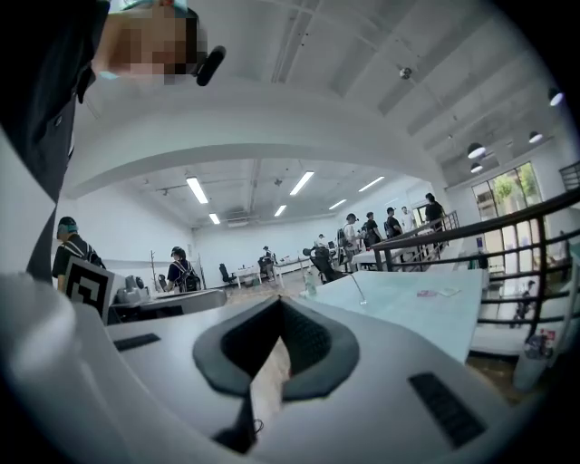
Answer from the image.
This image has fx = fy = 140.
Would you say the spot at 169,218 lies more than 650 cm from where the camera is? No
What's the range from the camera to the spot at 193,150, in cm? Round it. Roughly 93 cm from the viewpoint.
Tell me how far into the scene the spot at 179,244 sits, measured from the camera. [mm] The depth is 4383 mm.
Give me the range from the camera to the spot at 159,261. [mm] 3033 mm, roughly.
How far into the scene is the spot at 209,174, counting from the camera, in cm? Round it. The spot at 209,174 sits about 302 cm away.
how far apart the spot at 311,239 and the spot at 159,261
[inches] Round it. About 229 in.
